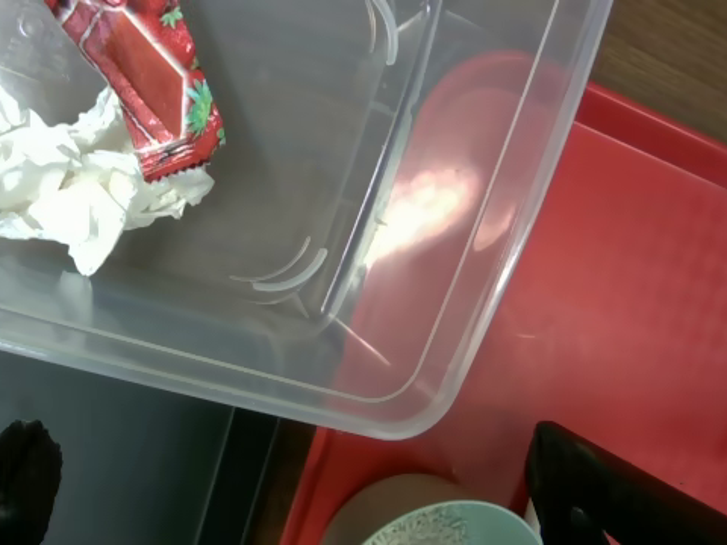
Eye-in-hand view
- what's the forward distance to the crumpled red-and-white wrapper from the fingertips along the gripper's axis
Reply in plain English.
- Approximately 11.1 centimeters.
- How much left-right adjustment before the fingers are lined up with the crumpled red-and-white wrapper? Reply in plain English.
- Approximately 4.9 centimeters to the left.
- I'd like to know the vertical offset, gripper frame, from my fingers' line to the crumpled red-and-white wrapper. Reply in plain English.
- Move 5.9 centimeters up.
